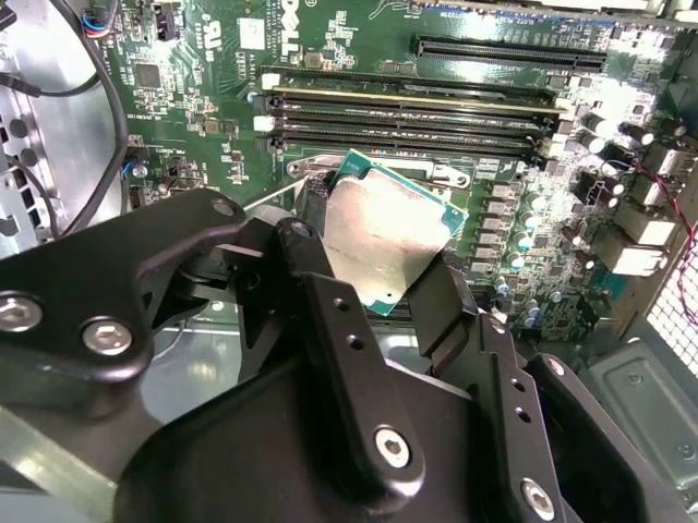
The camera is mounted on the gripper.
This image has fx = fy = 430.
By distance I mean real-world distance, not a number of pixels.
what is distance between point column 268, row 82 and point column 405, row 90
6.8 cm
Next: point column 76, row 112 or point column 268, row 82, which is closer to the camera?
Point column 268, row 82
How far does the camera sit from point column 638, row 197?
24.0 cm
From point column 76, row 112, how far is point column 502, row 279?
27.2 cm
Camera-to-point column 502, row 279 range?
28.0 cm
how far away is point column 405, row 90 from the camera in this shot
21.7 cm
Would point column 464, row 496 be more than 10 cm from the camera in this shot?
No
